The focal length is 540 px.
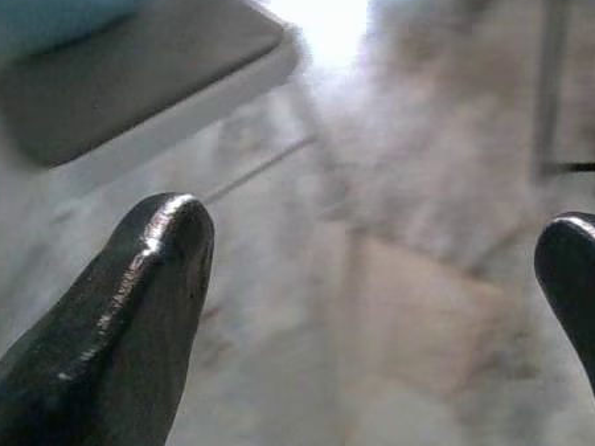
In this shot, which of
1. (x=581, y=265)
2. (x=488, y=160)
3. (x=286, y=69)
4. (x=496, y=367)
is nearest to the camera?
(x=581, y=265)

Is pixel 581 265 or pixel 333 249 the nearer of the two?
pixel 581 265

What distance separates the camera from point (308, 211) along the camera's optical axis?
0.895 meters

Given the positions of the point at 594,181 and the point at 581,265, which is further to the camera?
the point at 594,181

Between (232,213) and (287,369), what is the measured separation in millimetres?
285

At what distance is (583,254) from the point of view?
0.085m

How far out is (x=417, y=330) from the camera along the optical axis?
0.764 meters

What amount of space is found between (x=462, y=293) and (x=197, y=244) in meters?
0.737

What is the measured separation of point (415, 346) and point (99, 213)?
580 mm

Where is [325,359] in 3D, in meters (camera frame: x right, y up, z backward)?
(0.042, -0.192, -0.765)

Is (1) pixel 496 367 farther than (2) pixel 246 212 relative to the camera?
No

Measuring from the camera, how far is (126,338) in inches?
2.60

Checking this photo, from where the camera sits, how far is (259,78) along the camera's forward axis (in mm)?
579

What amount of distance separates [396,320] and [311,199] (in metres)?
0.254

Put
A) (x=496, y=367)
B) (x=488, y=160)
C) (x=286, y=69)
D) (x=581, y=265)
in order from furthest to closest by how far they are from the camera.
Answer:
(x=488, y=160) → (x=496, y=367) → (x=286, y=69) → (x=581, y=265)

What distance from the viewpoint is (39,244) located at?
3.090 ft

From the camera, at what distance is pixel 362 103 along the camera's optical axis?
3.380ft

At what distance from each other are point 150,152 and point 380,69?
66.8cm

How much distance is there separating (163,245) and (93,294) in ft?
0.044

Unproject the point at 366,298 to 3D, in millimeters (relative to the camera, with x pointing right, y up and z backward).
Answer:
(105, -112, -798)

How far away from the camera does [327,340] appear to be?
777 mm

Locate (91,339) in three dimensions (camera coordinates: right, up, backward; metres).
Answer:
(-0.023, -0.013, -0.063)

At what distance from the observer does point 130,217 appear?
91 mm
